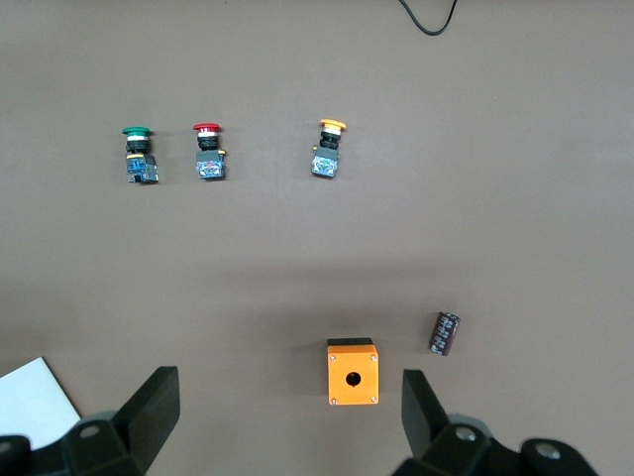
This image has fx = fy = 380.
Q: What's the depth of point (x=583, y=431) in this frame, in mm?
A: 637
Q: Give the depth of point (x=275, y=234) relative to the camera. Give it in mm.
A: 597
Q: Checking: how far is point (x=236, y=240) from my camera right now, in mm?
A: 597
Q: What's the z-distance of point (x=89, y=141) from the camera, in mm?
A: 578
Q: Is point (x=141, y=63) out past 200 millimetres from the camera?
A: Yes
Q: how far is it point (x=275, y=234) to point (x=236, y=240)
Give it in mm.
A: 62
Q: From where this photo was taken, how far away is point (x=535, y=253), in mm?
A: 604
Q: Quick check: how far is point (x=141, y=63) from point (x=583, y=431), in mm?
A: 922
